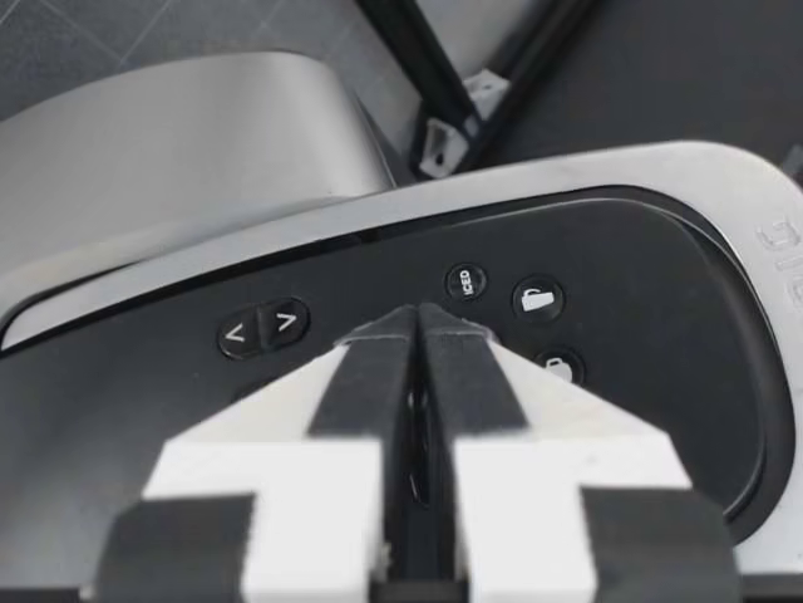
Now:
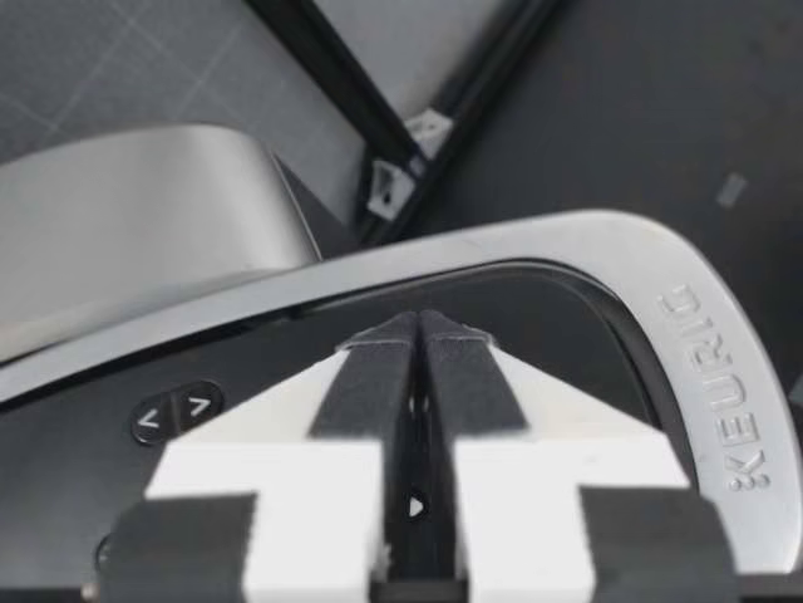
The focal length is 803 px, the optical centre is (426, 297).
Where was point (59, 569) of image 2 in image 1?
[138, 479]
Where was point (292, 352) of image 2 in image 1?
[378, 272]
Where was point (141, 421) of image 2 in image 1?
[227, 335]
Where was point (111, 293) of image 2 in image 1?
[190, 213]
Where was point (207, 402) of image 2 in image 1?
[294, 318]
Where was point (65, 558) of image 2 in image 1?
[144, 469]
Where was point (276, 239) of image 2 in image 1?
[355, 168]
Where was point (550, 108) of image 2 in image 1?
[608, 72]
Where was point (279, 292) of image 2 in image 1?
[364, 213]
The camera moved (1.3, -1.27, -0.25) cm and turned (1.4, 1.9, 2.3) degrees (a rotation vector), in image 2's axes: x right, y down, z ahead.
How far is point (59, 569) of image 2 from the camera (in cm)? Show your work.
Match in image 1: (138, 479)
Lens distortion: small
With the camera's turn undone = (138, 479) rotated by (-1.4, -1.9, -2.3) degrees = (114, 514)
Shift in x = 114 - 59 = 55 px
Pixels from centre = 114 - 426 = -312 px
Depth = (focal length × move right - pixels from centre × move ahead) / shift = (803 × 1.3 - (-312) × (-0.25)) / 55 = (1043.9 - 78) / 55 = 965.9 / 55 = 17.6 cm
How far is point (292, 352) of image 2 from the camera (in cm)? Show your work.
Match in image 1: (378, 272)
Lens distortion: small
With the camera's turn undone = (378, 272) rotated by (-1.4, -1.9, -2.3) degrees = (351, 294)
Shift in x = 351 - 292 = 59 px
Pixels from centre = 351 - 426 = -75 px
Depth = (focal length × move right - pixels from centre × move ahead) / shift = (803 × 1.3 - (-75) × (-0.25)) / 59 = (1043.9 - 18.75) / 59 = 1025.15 / 59 = 17.4 cm
